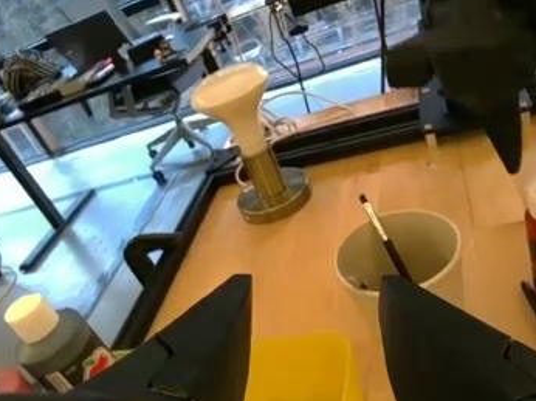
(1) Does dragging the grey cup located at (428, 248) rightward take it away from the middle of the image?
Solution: yes
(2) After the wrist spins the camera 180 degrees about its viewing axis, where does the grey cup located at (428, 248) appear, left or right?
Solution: left
